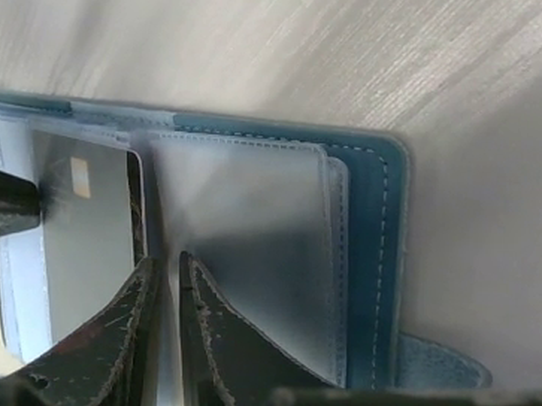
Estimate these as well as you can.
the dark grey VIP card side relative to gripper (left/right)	left
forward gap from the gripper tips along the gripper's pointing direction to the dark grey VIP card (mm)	27
